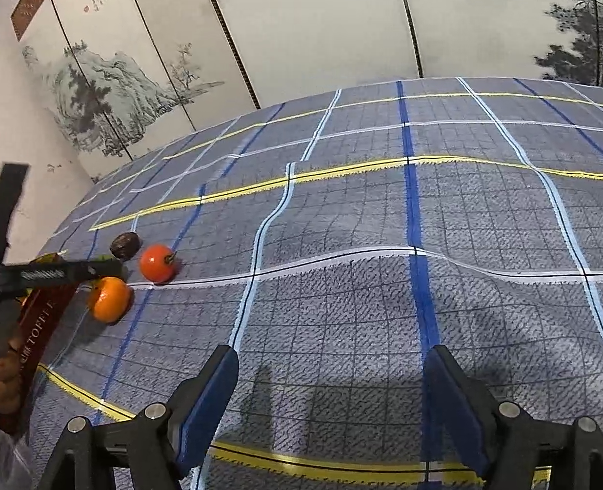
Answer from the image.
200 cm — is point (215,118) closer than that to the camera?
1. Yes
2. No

1. Yes

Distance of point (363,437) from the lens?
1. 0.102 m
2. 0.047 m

1. 0.102 m

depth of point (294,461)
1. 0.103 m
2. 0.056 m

1. 0.103 m

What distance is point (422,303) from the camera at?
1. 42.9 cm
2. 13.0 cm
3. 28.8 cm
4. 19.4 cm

2. 13.0 cm

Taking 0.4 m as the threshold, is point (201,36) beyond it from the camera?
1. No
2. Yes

2. Yes

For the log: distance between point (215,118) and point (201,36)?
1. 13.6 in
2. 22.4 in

1. 13.6 in

